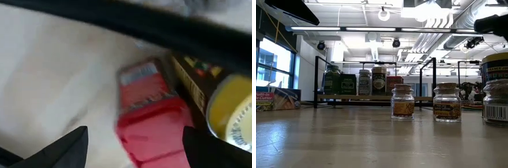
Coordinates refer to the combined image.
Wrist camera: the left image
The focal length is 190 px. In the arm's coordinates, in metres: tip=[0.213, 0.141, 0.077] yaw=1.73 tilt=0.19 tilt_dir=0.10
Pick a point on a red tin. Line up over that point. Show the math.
Red tin: pixel (153, 127)
Where the gripper would land: (135, 125)
Error right in the image ≈ 0.011 m
Error up in the image ≈ -0.001 m
Image right, in the arm's axes = (cos(yaw), sin(yaw)) = (cos(1.73), sin(1.73)) = (-0.159, 0.987)
Image up, in the arm's axes = (-sin(yaw), cos(yaw)) = (-0.987, -0.159)
Move = error right × image right + error up × image up = 0.011 × (-0.159, 0.987) + (-0.001) × (-0.987, -0.159) = (-0.001, 0.011) m
Goal = tip + move = (0.213, 0.141) + (-0.001, 0.011) = (0.212, 0.152) m
Length of the move = √((-0.001)² + 0.011²) = 0.011 m
Lined up before moving (within 0.02 m)? 0.011 < 0.02, so yes
